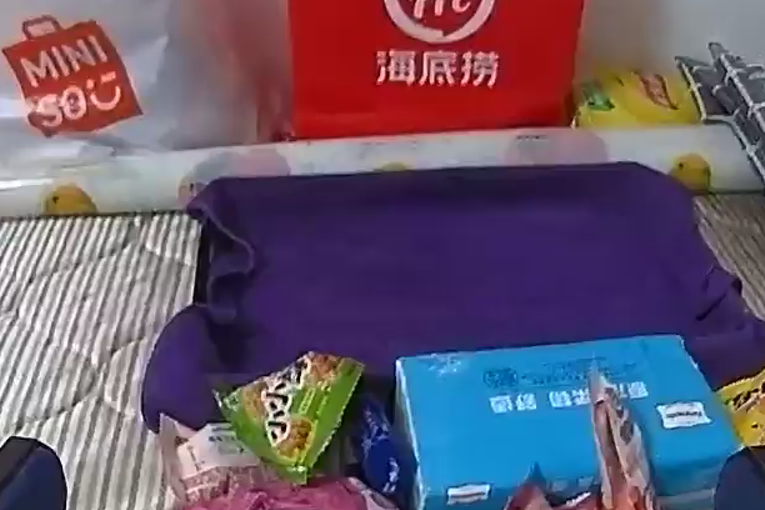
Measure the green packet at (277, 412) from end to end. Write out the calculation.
Actual size ≈ 5.3 cm
Edges: (255, 453), (309, 353)
Size in the image = √((309 - 255)² + (453 - 353)²) = 114 px
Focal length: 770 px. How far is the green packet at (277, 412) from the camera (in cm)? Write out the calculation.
Depth = focal length · actual size / size in the image = 770 · 5.3 / 114 = 35.8 cm
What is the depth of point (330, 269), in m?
0.521
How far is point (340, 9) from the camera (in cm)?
56.6
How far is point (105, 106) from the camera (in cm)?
54.4
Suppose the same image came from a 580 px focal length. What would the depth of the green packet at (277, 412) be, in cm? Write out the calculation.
Depth = focal length · actual size / size in the image = 580 · 5.3 / 114 = 27.0 cm
